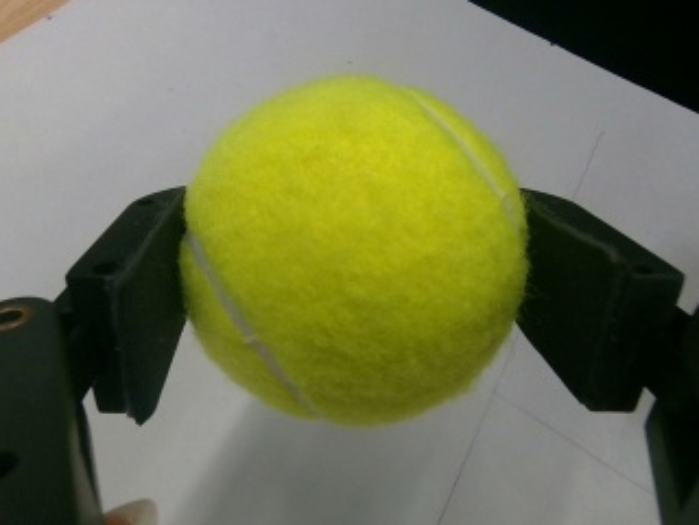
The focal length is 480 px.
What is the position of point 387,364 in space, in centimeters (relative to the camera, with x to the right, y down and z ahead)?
(0.7, 1.8, 8.4)

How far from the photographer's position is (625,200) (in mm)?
276

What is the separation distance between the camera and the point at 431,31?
31.7 centimetres

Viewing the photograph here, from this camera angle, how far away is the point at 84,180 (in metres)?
0.210

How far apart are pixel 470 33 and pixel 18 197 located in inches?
11.36

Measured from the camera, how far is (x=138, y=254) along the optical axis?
0.079 metres

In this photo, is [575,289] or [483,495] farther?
[483,495]

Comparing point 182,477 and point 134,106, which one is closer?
point 182,477

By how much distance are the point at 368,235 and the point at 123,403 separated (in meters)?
0.051

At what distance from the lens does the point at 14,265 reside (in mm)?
184

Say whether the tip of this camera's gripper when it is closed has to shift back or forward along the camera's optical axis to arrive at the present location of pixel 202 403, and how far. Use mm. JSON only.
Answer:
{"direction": "forward", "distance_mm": 68}

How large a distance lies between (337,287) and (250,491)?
4.66 inches

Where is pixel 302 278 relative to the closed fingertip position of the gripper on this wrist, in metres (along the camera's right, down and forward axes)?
(-0.005, 0.007, -0.025)

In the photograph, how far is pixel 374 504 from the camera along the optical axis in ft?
0.569

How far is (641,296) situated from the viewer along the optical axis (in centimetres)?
7.9

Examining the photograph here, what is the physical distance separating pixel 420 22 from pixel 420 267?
0.288 meters

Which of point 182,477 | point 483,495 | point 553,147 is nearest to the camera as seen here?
point 182,477

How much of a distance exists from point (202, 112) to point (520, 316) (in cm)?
20.0

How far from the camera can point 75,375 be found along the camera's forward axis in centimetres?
7.2

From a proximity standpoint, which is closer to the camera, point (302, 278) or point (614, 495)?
point (302, 278)

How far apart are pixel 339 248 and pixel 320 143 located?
0.065 feet

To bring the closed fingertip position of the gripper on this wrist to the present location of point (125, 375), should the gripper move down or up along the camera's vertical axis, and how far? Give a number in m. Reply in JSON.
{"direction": "down", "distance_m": 0.024}

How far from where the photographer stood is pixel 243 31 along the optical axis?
281 mm

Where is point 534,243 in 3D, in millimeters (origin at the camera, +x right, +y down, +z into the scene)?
(38, -4, 101)

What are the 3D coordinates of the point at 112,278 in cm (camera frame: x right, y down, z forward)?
(-3.7, 0.3, 7.2)

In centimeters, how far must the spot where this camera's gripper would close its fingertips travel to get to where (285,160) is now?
2.7

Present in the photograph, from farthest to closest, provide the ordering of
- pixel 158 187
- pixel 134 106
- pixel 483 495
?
pixel 134 106 > pixel 158 187 > pixel 483 495
